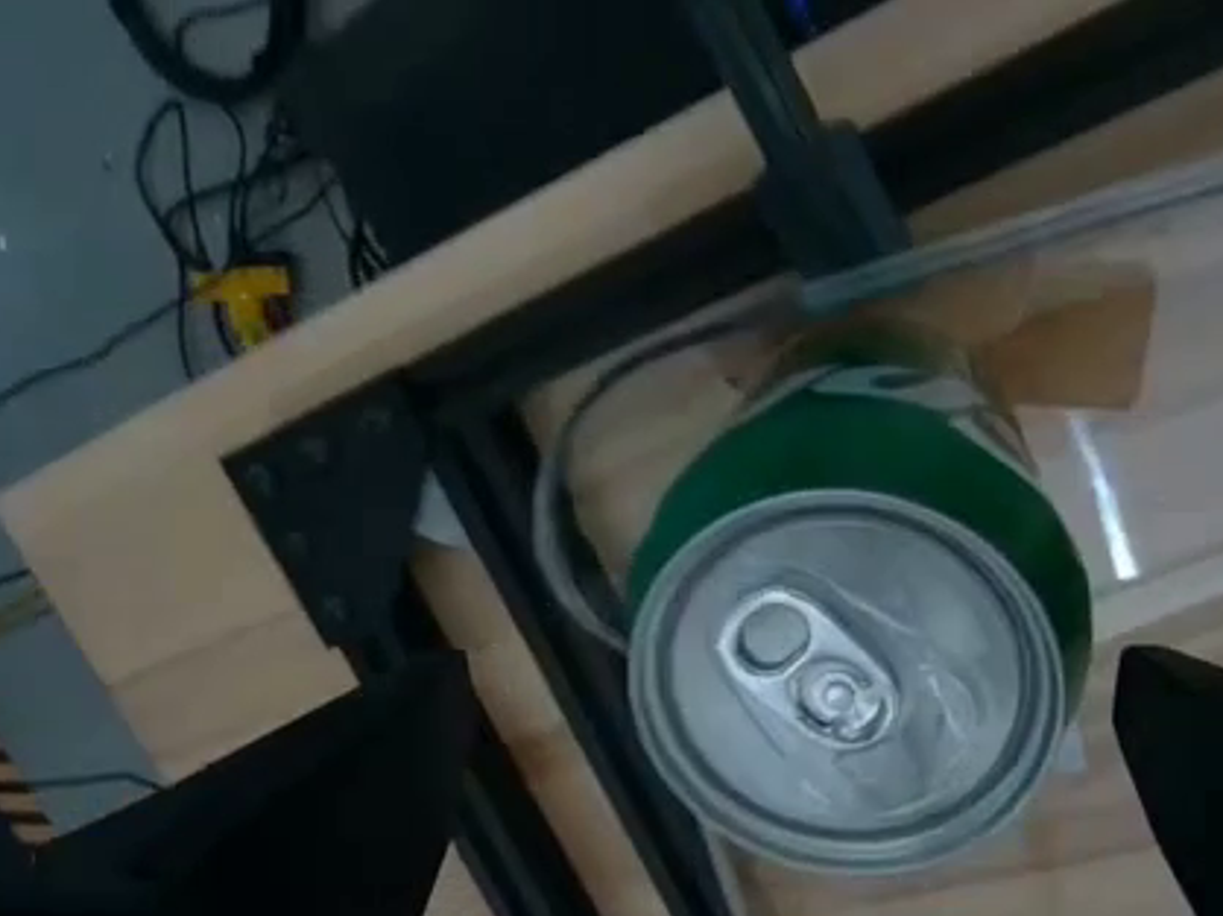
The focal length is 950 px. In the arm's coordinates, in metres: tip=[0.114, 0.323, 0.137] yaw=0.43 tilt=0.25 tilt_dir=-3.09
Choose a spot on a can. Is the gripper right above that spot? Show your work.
Can: at (861, 627)
Where the gripper would land: (799, 655)
Error right in the picture: about 0.007 m
Error up in the picture: about 0.004 m
Picture right, in the arm's axes = (cos(yaw), sin(yaw)) = (cos(0.43), sin(0.43)) = (0.909, 0.417)
Picture up, in the arm's axes = (-sin(yaw), cos(yaw)) = (-0.417, 0.909)
Move = error right * picture right + error up * picture up = 0.007 * (0.909, 0.417) + 0.004 * (-0.417, 0.909) = (0.005, 0.007) m
Target = tip + move = (0.114, 0.323) + (0.005, 0.007) = (0.119, 0.330) m
Distance to move = sqrt(0.005^2 + 0.007^2) = 0.009 m
Lined up (within 0.02 m)? 0.009 < 0.02, so yes
